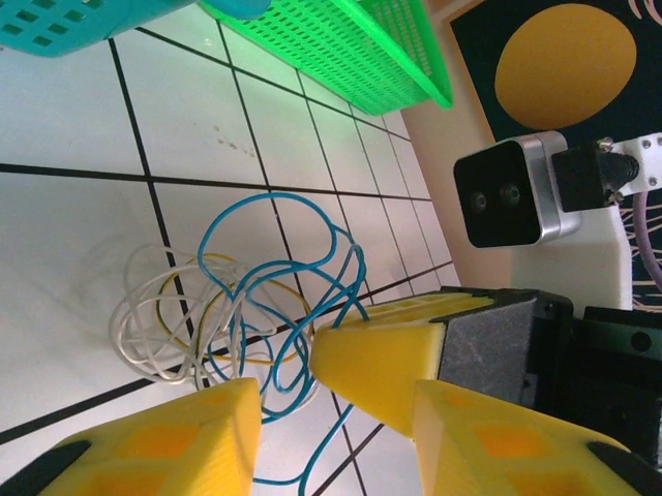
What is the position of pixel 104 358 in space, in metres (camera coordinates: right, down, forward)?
(-0.094, 0.045, 0.171)

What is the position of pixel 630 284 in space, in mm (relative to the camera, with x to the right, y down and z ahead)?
(109, 12, 147)

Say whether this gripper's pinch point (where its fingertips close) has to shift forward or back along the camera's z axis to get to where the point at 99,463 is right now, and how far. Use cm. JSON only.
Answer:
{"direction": "back", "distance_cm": 3.5}

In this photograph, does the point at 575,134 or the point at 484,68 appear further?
the point at 484,68

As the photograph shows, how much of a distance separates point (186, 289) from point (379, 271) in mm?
230

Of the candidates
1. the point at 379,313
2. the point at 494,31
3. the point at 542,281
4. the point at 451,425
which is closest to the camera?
the point at 451,425

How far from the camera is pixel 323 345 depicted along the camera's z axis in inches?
5.03

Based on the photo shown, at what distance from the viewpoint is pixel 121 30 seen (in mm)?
170

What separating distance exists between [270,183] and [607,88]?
541 mm

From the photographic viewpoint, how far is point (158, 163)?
0.743 ft

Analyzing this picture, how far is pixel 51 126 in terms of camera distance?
18.3cm

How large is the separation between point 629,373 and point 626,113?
1.923 feet

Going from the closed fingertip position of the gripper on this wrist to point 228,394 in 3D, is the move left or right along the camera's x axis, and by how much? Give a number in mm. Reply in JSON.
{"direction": "left", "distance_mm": 22}

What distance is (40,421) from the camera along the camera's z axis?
0.481ft

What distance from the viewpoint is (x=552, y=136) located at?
0.494 feet

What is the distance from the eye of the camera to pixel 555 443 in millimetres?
64

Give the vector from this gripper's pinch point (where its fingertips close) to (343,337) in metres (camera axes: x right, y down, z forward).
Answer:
(0.003, -0.008, 0.032)

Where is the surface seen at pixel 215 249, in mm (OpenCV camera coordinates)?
(-67, 0, 241)

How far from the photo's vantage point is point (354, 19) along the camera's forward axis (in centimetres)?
29.3

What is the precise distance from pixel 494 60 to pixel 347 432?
2.001 feet

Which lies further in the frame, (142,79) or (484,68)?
(484,68)

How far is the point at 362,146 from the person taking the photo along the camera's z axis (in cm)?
47.5

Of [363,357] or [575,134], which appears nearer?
[363,357]

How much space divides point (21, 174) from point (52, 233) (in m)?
0.027

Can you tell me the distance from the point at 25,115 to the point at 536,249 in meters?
0.226

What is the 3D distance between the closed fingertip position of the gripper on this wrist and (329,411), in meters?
0.200

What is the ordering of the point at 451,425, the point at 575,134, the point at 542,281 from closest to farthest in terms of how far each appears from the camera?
1. the point at 451,425
2. the point at 542,281
3. the point at 575,134
